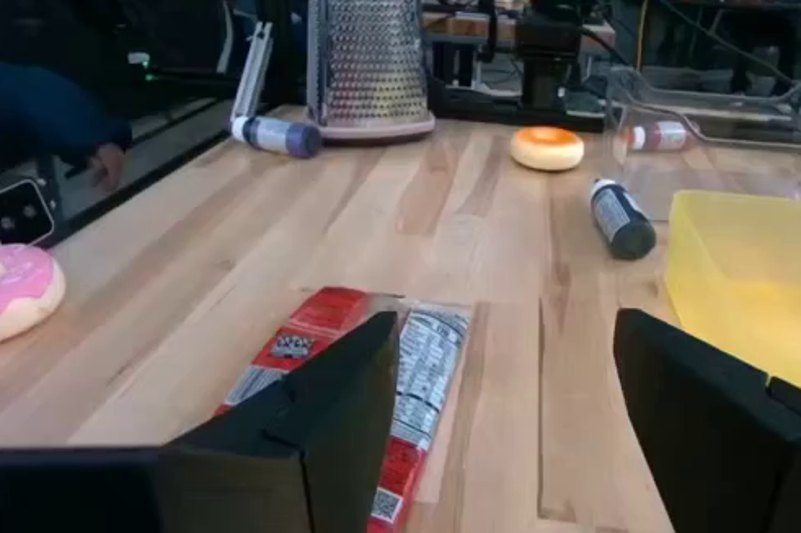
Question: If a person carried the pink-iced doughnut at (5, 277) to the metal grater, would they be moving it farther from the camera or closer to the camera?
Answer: farther

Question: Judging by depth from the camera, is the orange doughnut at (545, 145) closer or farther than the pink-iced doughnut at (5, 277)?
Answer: farther

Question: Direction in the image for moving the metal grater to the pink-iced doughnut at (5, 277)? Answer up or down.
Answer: down

